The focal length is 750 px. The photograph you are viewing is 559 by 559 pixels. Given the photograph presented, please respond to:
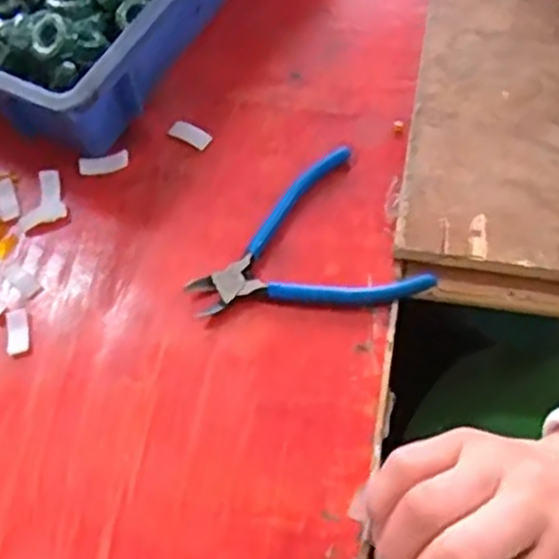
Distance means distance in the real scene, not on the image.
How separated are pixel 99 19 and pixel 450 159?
0.27 meters

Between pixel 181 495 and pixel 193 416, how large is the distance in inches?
1.77

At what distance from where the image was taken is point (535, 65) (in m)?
0.53

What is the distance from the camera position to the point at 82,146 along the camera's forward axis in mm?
538

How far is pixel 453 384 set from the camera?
1.764 feet

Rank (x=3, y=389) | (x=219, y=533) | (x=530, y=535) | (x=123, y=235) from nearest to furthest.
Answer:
(x=530, y=535), (x=219, y=533), (x=3, y=389), (x=123, y=235)

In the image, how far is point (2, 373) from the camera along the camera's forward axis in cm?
47.6

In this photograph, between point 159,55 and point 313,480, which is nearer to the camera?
point 313,480

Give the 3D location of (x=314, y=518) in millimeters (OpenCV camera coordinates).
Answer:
(20, 132, 423)

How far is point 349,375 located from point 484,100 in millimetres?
220

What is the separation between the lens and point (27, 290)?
0.50 meters

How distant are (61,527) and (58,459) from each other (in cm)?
3.8

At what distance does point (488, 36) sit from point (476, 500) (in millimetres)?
383

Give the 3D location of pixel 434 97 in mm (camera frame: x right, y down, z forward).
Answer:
(110, -130, 528)

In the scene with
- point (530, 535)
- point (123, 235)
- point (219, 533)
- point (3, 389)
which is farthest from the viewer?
point (123, 235)

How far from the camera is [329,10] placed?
0.58 meters

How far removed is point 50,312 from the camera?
19.37 inches

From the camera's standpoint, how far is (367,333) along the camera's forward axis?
46.7cm

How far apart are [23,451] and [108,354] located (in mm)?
72

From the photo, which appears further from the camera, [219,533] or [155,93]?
[155,93]

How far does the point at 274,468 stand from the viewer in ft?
1.43

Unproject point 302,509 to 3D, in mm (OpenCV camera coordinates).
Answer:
(13, 127, 425)
